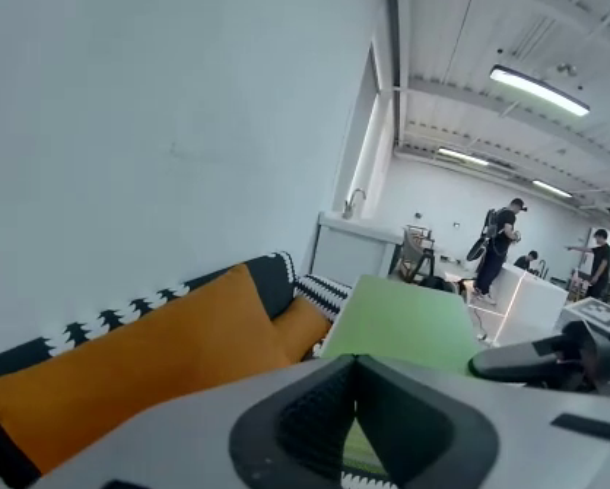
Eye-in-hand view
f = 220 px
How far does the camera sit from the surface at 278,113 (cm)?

69.2 cm

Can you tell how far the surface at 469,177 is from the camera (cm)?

409.5 cm

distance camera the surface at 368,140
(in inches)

114.9 in

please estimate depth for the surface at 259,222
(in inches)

30.7 in

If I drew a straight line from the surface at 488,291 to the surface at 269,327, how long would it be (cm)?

359.0 cm

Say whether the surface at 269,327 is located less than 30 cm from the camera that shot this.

No

